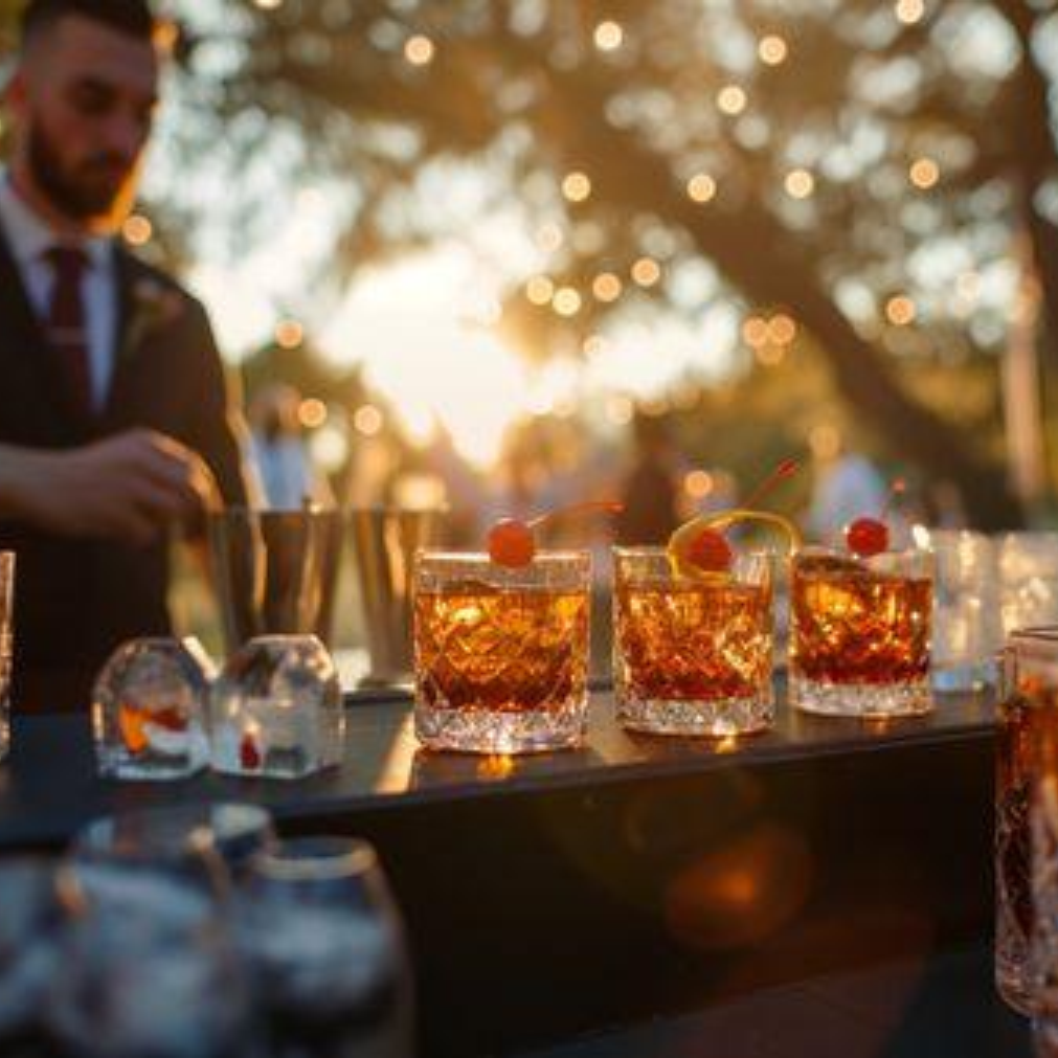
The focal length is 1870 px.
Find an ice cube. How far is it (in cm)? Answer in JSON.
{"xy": [277, 711], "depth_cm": 73.2}
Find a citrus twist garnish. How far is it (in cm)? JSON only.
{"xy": [714, 547], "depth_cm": 85.2}
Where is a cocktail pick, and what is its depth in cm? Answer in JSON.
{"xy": [522, 532], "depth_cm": 83.4}
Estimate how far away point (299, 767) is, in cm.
73.5
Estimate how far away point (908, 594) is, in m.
0.911
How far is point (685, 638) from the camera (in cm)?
84.7
